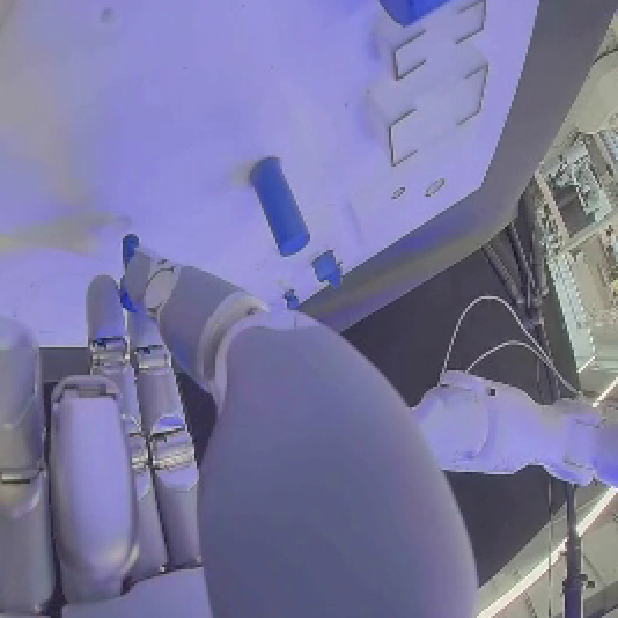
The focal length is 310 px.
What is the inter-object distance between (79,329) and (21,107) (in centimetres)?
17.2

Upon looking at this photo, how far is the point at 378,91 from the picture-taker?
158 millimetres

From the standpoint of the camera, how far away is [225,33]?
0.323 feet

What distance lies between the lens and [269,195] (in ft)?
0.484

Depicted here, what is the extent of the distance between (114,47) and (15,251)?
0.098 m

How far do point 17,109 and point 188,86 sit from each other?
6.4 centimetres

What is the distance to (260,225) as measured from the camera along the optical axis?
0.725ft

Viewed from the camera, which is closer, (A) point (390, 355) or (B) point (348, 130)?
(B) point (348, 130)

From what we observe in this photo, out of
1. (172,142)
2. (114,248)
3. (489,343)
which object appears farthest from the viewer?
(489,343)

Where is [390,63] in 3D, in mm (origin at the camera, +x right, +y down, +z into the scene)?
(43, -94, 139)

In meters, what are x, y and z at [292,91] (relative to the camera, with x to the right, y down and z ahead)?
(-0.003, -0.082, 0.138)

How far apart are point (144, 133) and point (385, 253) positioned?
1.170 feet

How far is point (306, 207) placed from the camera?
0.751 feet

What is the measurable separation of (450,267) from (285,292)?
1.988 ft

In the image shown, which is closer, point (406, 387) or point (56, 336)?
point (56, 336)

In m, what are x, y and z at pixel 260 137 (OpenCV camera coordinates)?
(-0.021, -0.070, 0.152)

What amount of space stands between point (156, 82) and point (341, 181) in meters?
0.146

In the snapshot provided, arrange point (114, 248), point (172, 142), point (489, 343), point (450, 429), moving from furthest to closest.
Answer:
point (489, 343), point (450, 429), point (114, 248), point (172, 142)

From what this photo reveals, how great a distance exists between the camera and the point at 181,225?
0.175 metres

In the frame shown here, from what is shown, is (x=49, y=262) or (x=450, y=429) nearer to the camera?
(x=49, y=262)

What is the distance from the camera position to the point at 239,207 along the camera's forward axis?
191 mm

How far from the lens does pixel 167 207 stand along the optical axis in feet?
0.511

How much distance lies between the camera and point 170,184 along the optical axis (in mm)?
144
